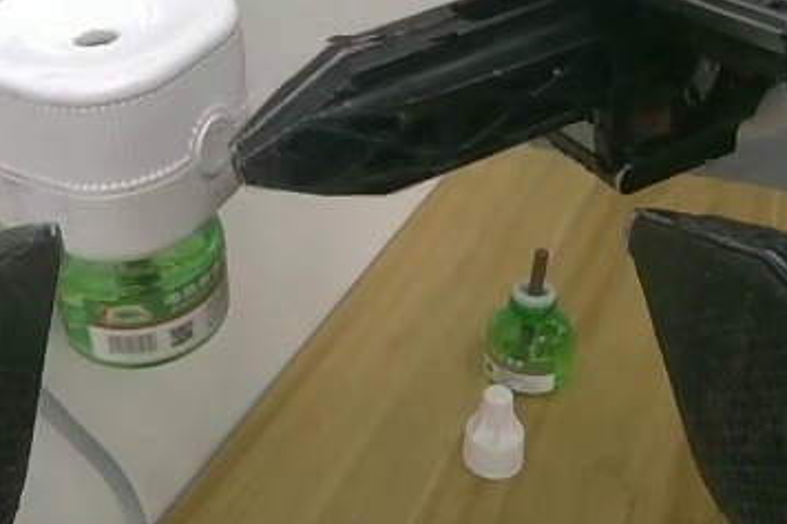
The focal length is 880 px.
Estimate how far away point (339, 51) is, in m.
0.17
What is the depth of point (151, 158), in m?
0.16
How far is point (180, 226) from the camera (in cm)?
17.2
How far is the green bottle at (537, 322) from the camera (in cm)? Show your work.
Actual size ≈ 3.8 cm
Edges: (489, 322), (569, 322)
Size in pixels = 569 - 489 = 80 px
Distance = focal length * actual size / size in pixels = 880 * 3.8 / 80 = 41.8 cm
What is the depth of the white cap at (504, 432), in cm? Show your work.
Actual size ≈ 2.6 cm
Edges: (467, 432), (525, 432)
Size in pixels = 525 - 467 = 58 px
Distance = focal length * actual size / size in pixels = 880 * 2.6 / 58 = 39.4 cm
